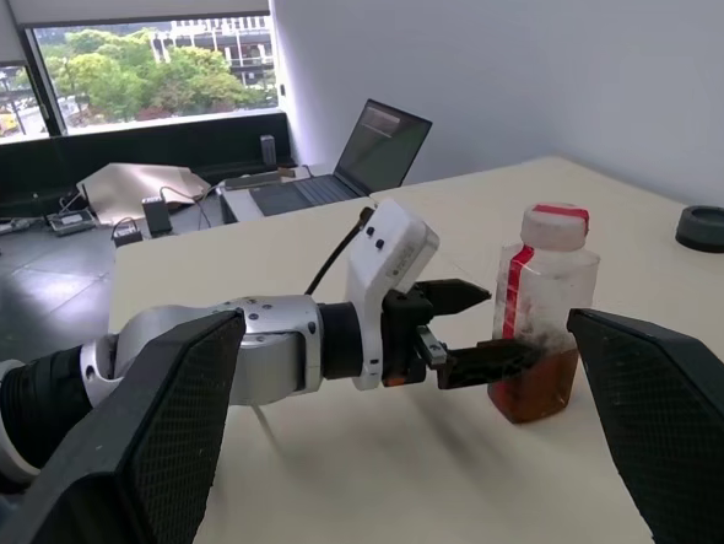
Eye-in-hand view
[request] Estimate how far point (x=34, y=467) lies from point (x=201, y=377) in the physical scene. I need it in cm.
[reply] about 26.1 cm
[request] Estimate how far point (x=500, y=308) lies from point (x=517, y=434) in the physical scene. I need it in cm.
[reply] about 9.9 cm
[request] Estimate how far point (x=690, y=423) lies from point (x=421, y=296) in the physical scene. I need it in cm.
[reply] about 23.4 cm
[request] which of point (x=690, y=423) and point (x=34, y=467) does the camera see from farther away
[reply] point (x=34, y=467)
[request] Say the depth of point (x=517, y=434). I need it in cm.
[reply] about 34.9 cm
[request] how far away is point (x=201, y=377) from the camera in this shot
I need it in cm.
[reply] about 7.8 cm
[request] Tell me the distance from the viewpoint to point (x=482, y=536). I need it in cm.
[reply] about 28.5 cm
